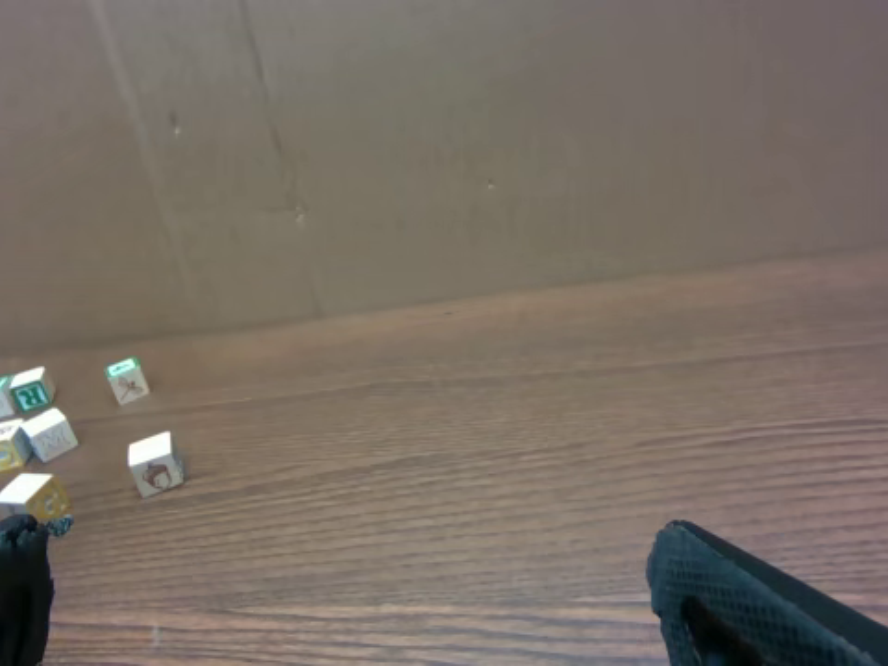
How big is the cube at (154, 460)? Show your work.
True size ~ 3.8 cm
Opposite edges: (146, 438), (164, 489)
Size in the image = sqrt((164 - 146)**2 + (489 - 438)**2) = 54 px
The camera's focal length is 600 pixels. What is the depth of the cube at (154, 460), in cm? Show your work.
Depth = focal length * true size / size in the image = 600 * 3.8 / 54 = 42.2 cm
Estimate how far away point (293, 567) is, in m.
0.338
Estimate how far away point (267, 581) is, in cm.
33.2
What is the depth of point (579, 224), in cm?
57.5
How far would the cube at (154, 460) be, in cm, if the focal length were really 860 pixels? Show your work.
Depth = focal length * true size / size in the image = 860 * 3.8 / 54 = 60.5 cm
